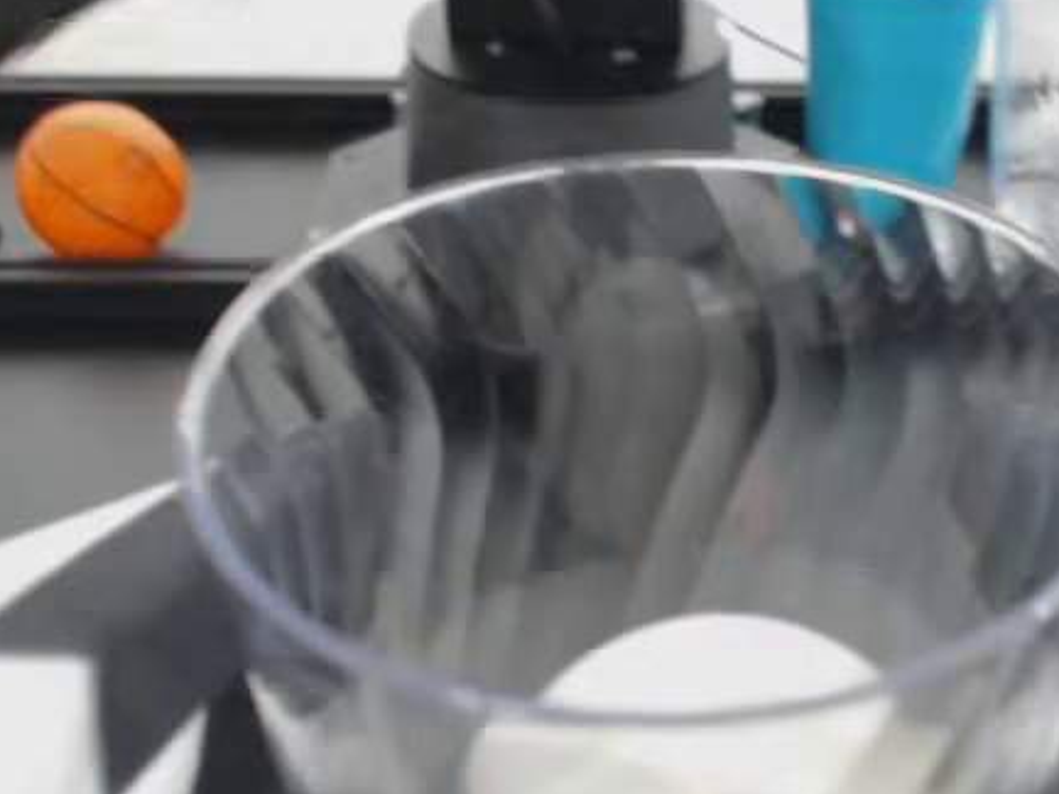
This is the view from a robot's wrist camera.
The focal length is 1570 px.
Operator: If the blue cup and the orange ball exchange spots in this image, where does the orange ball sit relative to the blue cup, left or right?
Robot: Right.
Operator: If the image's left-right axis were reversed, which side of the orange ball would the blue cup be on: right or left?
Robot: Left.
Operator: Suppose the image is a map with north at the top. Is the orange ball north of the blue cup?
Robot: No.
